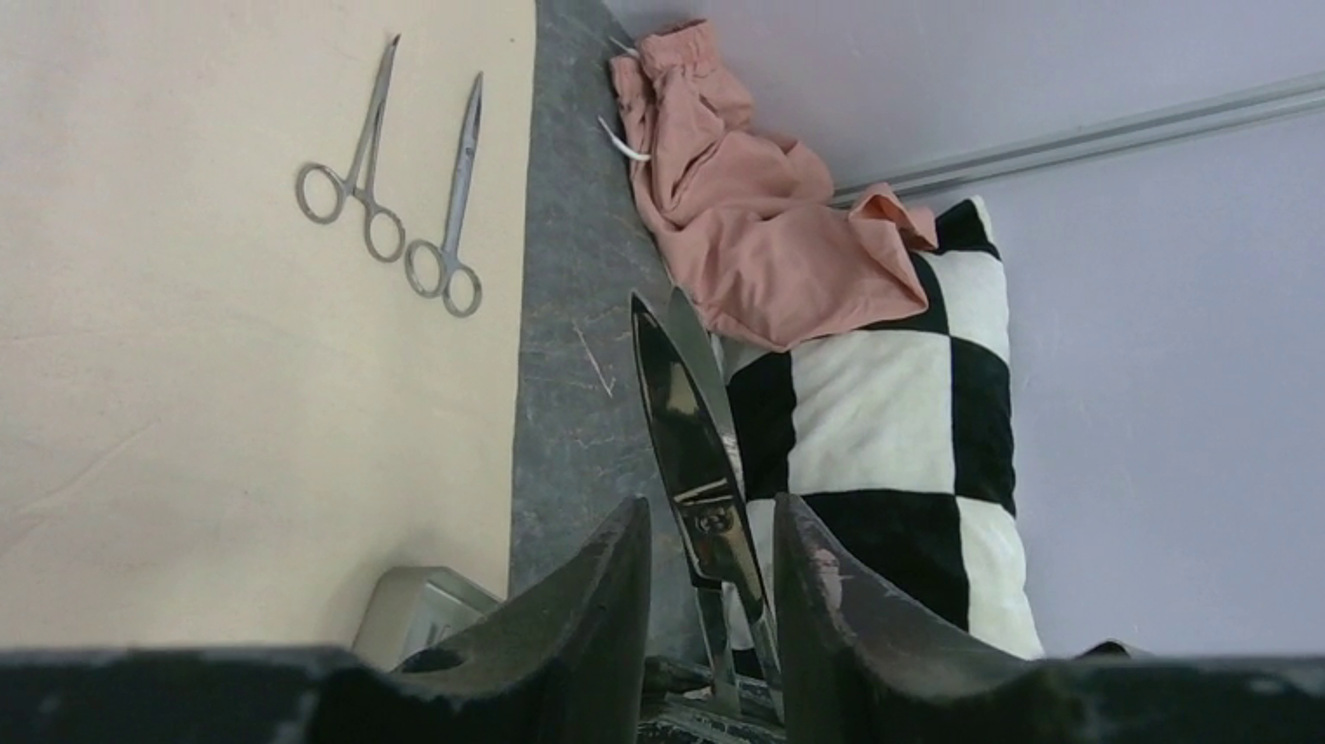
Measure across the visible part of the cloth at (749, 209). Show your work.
True size: about 29.1 cm
Opposite edges: (618, 98), (879, 320)
Apparent size = sqrt((879 - 618)^2 + (320 - 98)^2) = 343 px
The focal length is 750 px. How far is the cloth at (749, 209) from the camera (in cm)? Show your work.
Distance = focal length * true size / apparent size = 750 * 29.1 / 343 = 63.6 cm
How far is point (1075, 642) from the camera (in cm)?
74.9
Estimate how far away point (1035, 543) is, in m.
0.785
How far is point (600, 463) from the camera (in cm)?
55.0
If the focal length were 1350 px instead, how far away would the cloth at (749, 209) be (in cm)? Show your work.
Distance = focal length * true size / apparent size = 1350 * 29.1 / 343 = 114.5 cm
